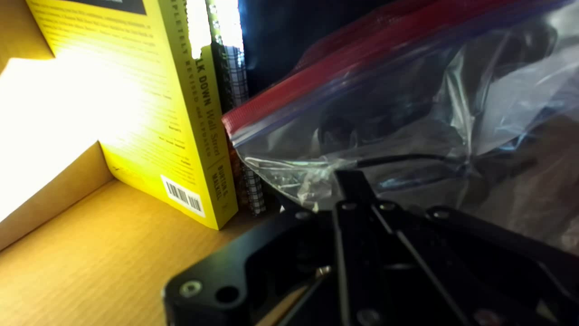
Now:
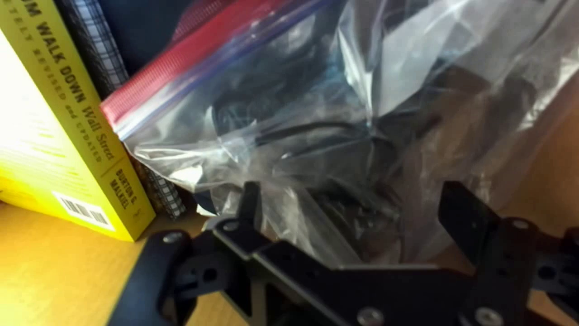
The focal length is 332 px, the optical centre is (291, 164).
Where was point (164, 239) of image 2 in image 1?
on the gripper
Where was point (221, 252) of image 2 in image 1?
on the gripper
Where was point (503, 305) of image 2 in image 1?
on the gripper
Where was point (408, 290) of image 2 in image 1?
on the gripper
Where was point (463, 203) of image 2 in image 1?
on the gripper
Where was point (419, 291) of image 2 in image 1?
on the gripper
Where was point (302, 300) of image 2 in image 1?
on the gripper
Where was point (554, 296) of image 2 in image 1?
on the gripper
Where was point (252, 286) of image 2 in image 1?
on the gripper
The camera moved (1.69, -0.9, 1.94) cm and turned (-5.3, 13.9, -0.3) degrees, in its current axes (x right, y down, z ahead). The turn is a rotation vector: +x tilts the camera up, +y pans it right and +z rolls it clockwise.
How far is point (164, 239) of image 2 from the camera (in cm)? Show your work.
In image 1: it moves with the camera, so can't triangulate
Estimated depth ≈ 10.5 cm
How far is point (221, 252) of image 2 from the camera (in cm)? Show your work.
In image 1: it moves with the camera, so can't triangulate
Estimated depth ≈ 11.1 cm
